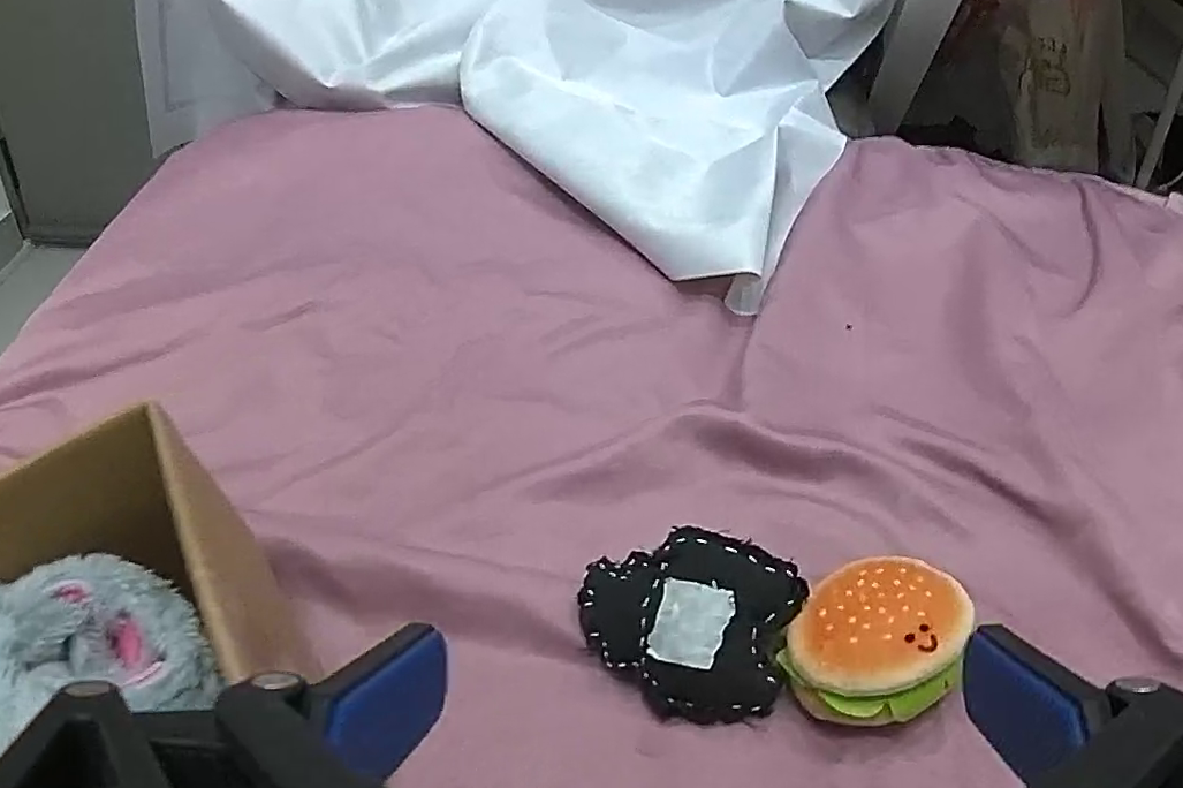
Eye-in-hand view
Seen from behind a backlit sign showing this photo, does the black felt toy at (622,598) appear to the right or left of the grey plush toy at (84,614)? Answer: Left
If the pink bed cover at (1096,401) were shoved to the left across the picture, would it head toward the middle or the edge? Answer: The middle
If the grey plush toy at (84,614) were nudged slightly to the left in the image, would the gap between it and the black felt toy at (622,598) in the photo shrink? Answer: No
